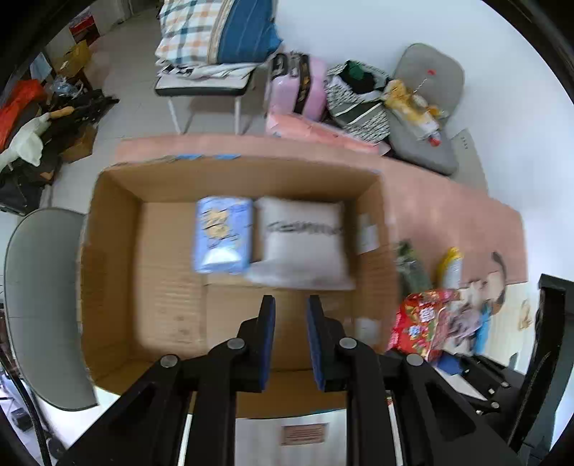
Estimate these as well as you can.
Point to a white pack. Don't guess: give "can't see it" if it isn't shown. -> (300, 244)
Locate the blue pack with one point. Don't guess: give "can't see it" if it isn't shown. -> (221, 235)
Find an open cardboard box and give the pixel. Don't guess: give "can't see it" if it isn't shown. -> (107, 258)
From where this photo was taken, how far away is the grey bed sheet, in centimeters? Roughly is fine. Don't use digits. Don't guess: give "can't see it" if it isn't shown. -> can't see it
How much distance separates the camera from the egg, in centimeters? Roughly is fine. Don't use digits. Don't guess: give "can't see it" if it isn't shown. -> can't see it
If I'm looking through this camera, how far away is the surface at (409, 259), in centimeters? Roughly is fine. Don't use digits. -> Thirty-one centimetres
